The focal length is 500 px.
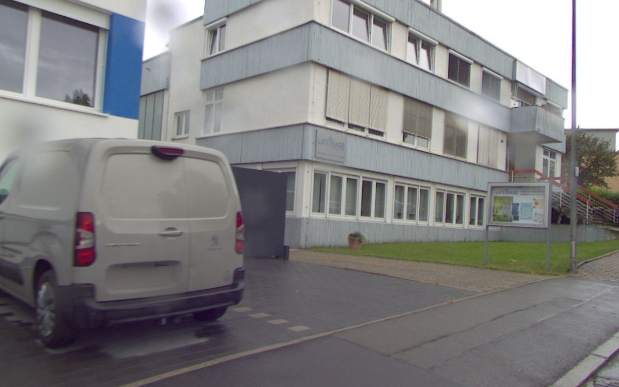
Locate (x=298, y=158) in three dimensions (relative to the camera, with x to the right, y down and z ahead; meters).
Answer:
(-0.38, -1.15, 17.13)

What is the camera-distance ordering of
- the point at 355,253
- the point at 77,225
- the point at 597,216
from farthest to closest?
the point at 597,216 → the point at 355,253 → the point at 77,225

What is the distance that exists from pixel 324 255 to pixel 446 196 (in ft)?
37.1

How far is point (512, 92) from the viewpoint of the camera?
27831 millimetres

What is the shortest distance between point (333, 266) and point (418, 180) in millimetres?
12478

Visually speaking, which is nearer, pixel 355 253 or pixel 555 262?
pixel 555 262

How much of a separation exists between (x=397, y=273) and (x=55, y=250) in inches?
261

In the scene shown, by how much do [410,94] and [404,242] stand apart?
234 inches

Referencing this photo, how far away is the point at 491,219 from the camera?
12.5 m

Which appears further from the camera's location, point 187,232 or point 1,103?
point 1,103

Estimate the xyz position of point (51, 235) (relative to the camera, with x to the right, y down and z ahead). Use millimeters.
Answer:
(-2147, 338, 4060)

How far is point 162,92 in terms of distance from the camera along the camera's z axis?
79.1 ft

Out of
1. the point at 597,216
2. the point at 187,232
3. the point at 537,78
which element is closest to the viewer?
the point at 187,232

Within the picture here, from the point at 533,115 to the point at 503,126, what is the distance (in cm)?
162

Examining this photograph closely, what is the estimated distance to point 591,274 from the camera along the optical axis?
35.5 ft

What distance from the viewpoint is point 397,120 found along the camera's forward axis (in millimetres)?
20502

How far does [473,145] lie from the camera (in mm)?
24825

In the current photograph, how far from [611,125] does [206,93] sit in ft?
199

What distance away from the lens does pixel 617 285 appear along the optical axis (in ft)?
31.0

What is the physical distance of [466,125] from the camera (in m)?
24.4

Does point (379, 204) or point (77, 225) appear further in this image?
point (379, 204)

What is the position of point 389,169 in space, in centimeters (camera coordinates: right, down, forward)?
(309, -90, 1978)

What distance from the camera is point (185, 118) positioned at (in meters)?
22.9
